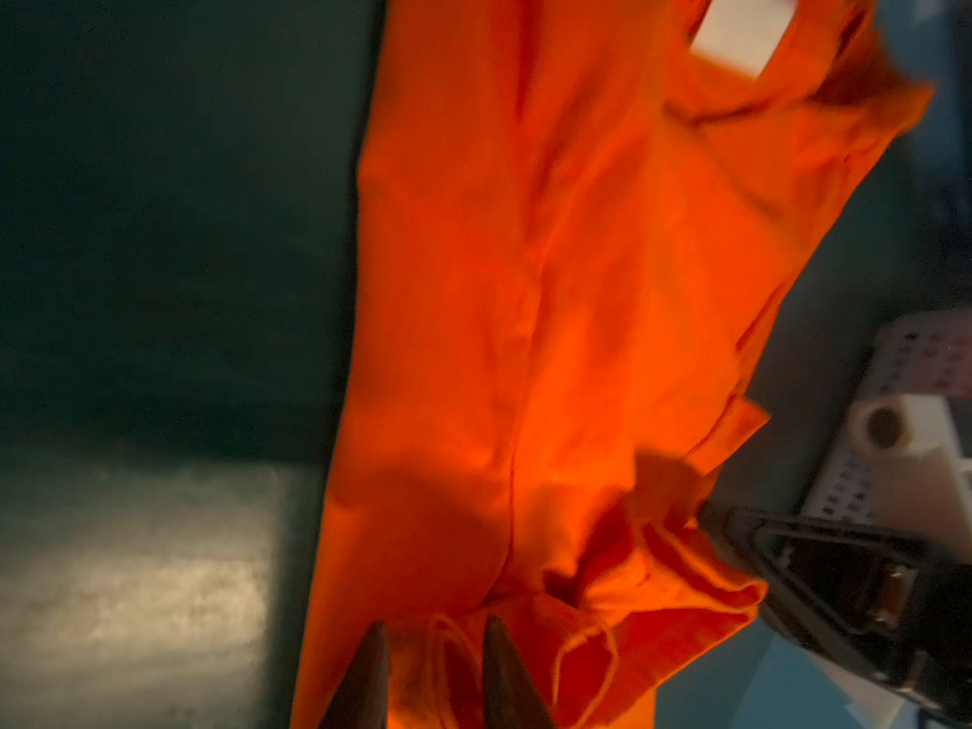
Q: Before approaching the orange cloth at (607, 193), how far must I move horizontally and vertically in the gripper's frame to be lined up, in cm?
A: 4.8 cm right, 8.1 cm up
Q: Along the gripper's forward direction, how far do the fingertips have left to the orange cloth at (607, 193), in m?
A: 0.060 m
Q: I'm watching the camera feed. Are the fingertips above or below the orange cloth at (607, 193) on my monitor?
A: below
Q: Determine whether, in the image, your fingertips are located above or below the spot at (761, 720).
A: above
